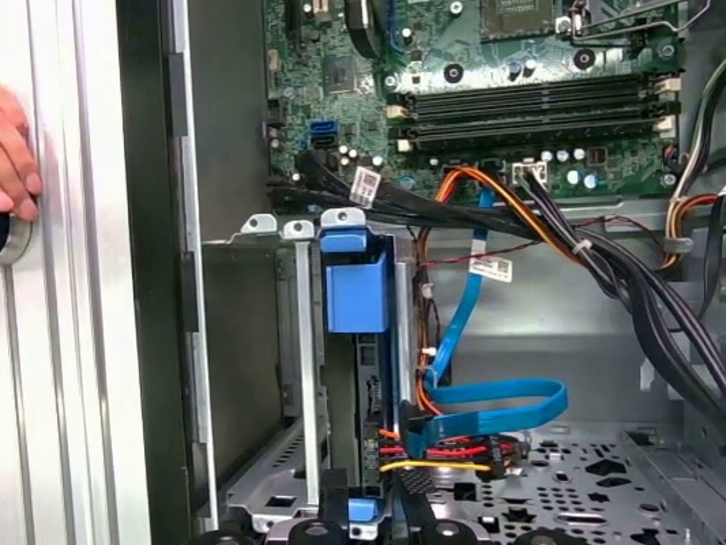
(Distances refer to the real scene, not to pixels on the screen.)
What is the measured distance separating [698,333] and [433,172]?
16.9 cm

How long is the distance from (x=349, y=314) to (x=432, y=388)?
3.14 inches

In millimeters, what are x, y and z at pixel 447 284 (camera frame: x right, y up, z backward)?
(55, -8, -358)

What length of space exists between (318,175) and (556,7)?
175 mm

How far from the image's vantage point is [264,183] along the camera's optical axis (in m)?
0.336

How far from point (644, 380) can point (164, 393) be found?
238 millimetres

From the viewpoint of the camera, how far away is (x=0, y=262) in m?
0.412

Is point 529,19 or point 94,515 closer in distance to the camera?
point 529,19

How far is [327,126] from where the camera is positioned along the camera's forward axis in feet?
1.130

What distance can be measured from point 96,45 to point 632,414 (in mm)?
459

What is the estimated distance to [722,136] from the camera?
319 millimetres

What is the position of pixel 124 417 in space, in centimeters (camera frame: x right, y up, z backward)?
(-18.5, -11.3, -40.7)

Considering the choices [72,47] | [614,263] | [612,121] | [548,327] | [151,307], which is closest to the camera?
[151,307]

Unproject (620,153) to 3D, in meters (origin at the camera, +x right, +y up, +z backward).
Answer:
(0.150, 0.069, -0.322)

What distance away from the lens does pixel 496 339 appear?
35.6cm

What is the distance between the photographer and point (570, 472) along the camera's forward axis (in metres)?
0.297

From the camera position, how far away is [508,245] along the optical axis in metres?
0.340

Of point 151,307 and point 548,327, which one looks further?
point 548,327

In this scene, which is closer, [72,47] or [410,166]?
[410,166]

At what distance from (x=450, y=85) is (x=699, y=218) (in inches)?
6.22

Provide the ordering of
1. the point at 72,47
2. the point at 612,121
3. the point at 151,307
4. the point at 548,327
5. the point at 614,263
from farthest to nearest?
the point at 72,47
the point at 548,327
the point at 612,121
the point at 614,263
the point at 151,307

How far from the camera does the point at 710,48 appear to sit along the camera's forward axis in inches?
12.61

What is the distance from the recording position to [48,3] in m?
0.407
